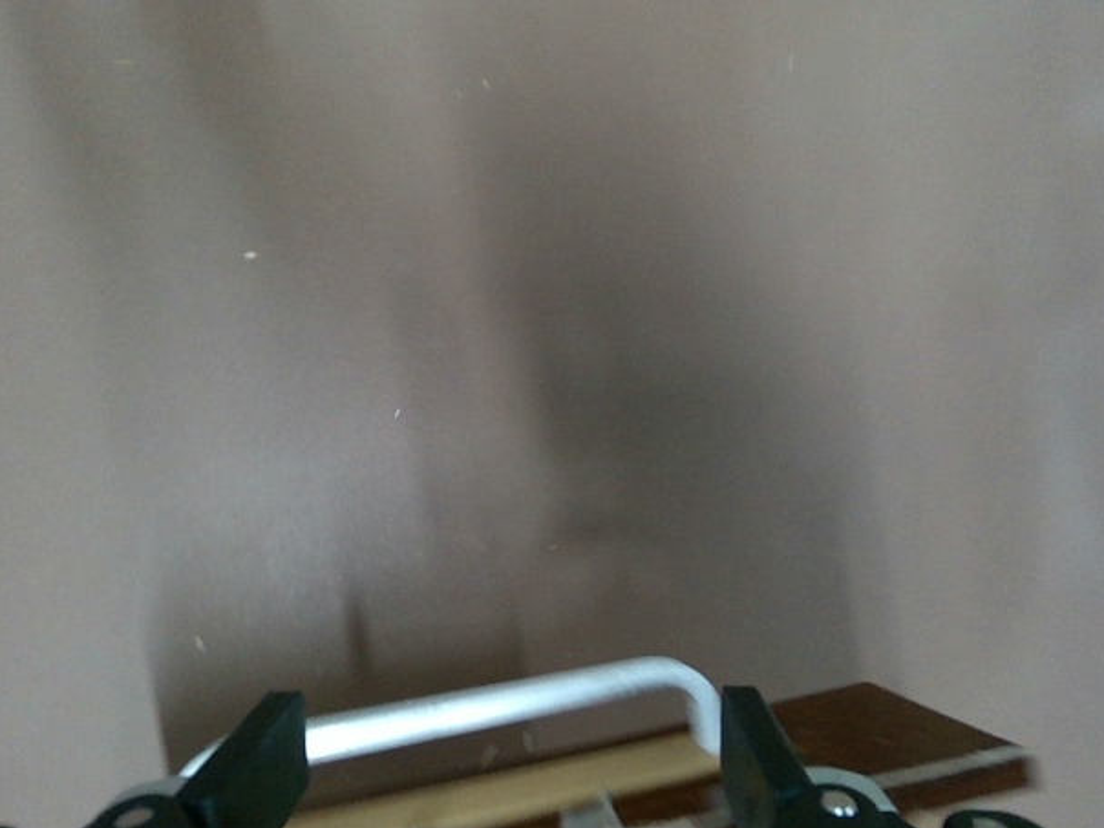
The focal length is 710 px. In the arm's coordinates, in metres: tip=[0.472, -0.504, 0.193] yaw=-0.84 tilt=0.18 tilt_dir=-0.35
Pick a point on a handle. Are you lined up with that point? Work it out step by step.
Handle: at (331, 741)
Spot straight below the gripper: (478, 567)
Offset right in the image ~ -0.062 m
Offset up in the image ~ -0.052 m
Image right, in the arm's axes = (cos(yaw), sin(yaw)) = (cos(-0.84), sin(-0.84)) = (0.667, -0.745)
Image up, in the arm's axes = (-sin(yaw), cos(yaw)) = (0.745, 0.667)
Move = offset right * image right + offset up * image up = -0.062 * (0.667, -0.745) + (-0.052) * (0.745, 0.667) = (-0.080, 0.012) m
Goal = tip + move = (0.472, -0.504) + (-0.080, 0.012) = (0.392, -0.492) m
Distance to move = sqrt((-0.080)**2 + 0.012**2) = 0.081 m
Lined up (within 0.02 m)? 0.081 >= 0.02, so no
